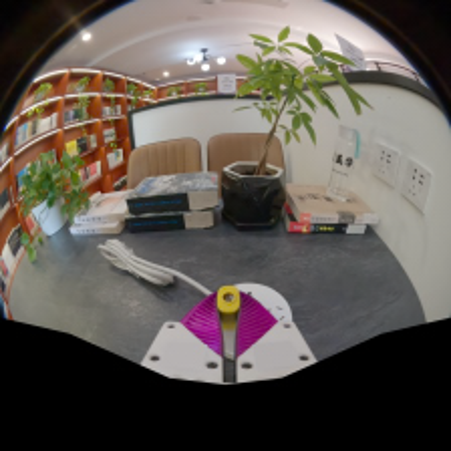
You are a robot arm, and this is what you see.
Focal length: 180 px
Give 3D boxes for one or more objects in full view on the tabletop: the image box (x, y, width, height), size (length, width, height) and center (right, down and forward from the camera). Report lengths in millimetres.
- white coiled cable: [97, 240, 114, 56], [225, 37, 43], [-133, 71, 254] mm

